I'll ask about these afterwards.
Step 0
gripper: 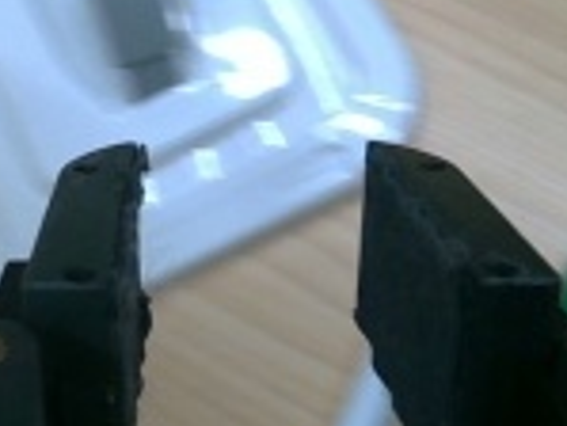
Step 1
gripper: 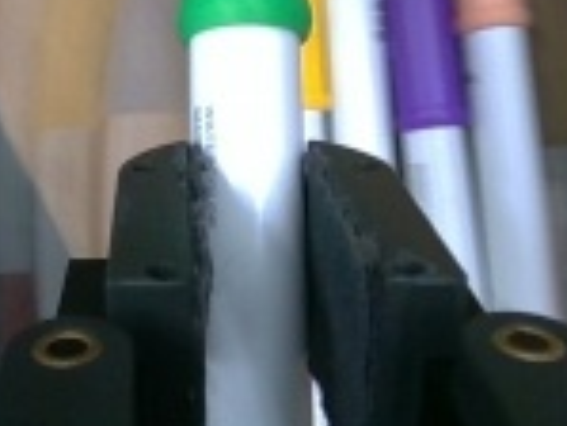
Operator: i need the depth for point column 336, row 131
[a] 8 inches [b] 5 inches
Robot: a
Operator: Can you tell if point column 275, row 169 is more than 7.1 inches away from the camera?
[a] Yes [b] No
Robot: b
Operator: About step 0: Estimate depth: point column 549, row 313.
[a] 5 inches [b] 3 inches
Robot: b
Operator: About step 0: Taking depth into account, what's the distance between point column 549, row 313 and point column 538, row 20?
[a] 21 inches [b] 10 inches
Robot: b
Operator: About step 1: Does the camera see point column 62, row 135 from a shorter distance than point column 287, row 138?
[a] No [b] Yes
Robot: a
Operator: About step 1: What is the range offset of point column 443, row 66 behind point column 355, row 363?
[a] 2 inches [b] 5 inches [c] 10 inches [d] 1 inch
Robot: b
